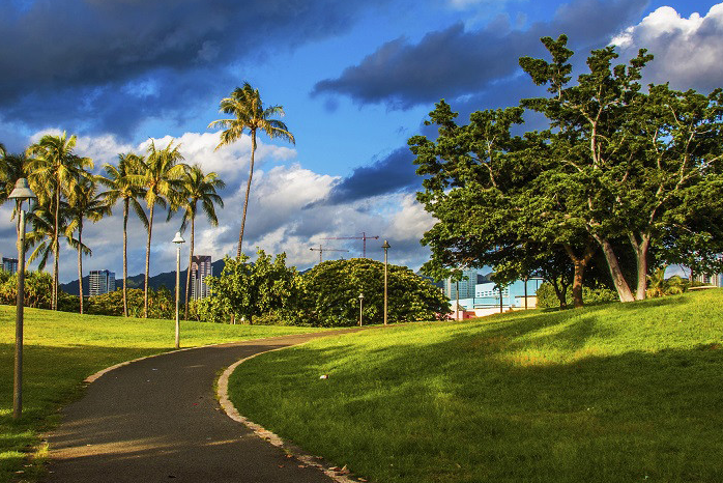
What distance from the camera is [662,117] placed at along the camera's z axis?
3330 cm

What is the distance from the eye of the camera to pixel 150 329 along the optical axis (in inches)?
1565

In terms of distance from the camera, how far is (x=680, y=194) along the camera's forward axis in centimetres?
3143

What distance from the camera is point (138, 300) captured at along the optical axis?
6478 centimetres

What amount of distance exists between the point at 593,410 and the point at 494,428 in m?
2.12

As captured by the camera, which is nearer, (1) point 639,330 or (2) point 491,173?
(1) point 639,330

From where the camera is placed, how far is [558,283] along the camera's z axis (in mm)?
46165

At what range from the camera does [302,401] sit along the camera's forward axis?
14136 millimetres

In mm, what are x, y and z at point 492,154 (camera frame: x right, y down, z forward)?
(6522, -4336, 35361)

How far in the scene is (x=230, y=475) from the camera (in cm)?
832

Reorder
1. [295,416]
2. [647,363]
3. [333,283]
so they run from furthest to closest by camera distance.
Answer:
[333,283] → [647,363] → [295,416]

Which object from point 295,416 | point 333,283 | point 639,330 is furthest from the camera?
point 333,283

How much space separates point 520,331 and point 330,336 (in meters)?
15.5

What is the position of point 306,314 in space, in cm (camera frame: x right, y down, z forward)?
(-469, 611, 5911)

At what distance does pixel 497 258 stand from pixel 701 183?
35.1 feet

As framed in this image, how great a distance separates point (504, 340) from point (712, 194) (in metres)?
16.0

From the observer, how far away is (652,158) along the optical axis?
33.5 metres

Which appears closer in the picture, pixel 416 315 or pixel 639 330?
pixel 639 330

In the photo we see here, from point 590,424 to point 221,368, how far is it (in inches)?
539

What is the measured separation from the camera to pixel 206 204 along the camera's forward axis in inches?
2163

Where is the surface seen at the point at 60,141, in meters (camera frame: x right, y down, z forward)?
(-22.82, -7.57, 52.12)

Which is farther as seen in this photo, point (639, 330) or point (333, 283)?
point (333, 283)

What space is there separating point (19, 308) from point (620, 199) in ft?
84.8
